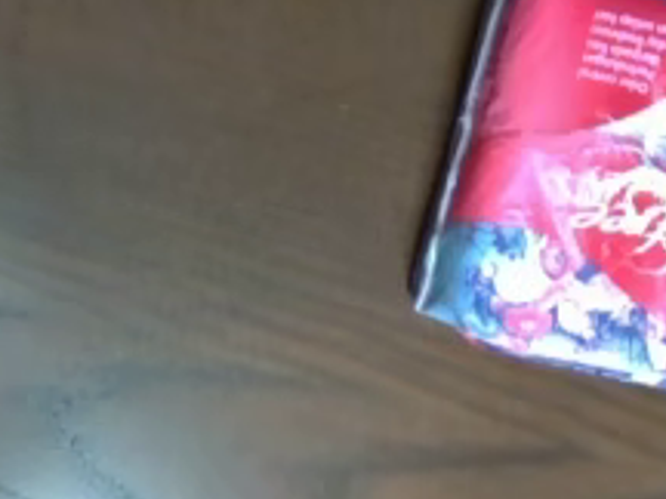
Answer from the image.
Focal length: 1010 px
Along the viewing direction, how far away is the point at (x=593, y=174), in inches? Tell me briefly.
It's roughly 13.0 in from the lens.
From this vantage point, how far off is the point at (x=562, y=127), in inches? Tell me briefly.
That's 12.9 in.
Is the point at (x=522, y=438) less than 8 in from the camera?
No.
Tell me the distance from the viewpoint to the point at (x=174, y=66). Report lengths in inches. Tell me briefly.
Roughly 13.8 in.
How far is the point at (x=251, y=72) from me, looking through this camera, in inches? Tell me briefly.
It's 14.0 in away.
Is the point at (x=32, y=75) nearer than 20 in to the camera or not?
Yes.
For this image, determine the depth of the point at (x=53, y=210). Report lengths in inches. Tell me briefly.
It's 13.6 in away.
